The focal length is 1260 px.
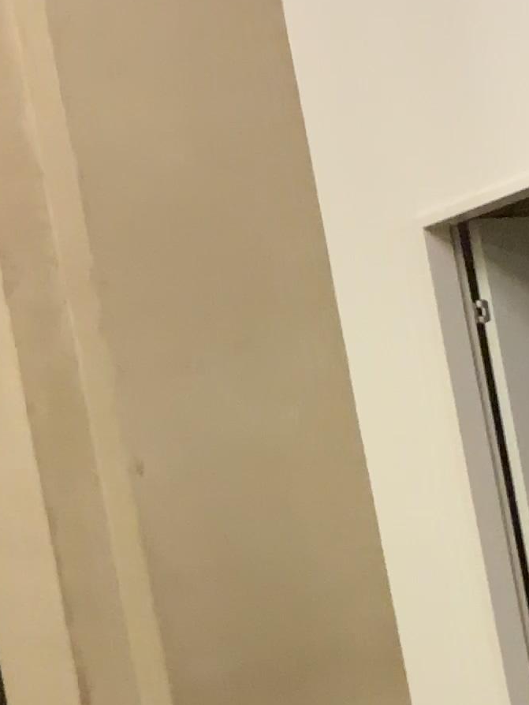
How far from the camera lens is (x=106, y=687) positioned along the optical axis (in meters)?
3.41

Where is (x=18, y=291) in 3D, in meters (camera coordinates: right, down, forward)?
(-0.67, -0.16, 3.50)

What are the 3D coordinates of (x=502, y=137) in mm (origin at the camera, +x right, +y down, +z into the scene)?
(604, -543, 3195)

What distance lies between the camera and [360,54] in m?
3.61

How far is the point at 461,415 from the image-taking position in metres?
3.47

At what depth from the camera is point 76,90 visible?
351 centimetres

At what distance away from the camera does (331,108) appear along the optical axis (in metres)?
3.73

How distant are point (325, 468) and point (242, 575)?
44cm

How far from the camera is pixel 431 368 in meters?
3.50

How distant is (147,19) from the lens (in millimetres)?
3648

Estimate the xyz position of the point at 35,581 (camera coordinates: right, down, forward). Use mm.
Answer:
(-634, 636, 3497)

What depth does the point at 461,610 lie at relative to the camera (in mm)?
3487

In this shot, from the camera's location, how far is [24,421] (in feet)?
11.4
